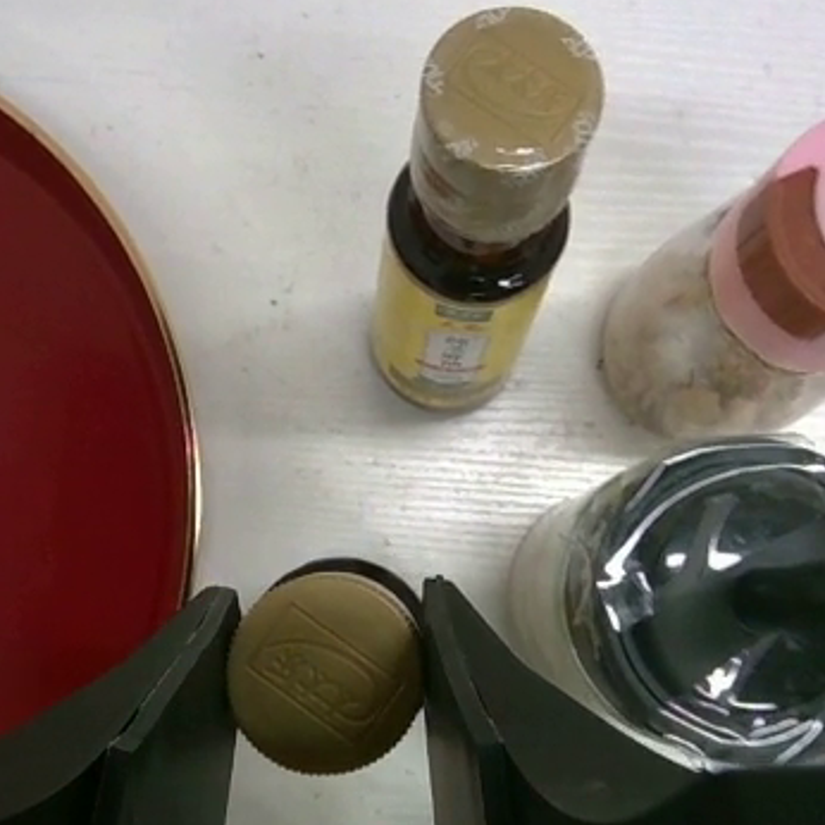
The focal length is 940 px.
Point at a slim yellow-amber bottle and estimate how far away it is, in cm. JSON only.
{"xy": [509, 113], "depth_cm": 14.1}
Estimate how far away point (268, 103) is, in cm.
30.2
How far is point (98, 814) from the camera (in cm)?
7.4
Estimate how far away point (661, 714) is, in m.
0.173
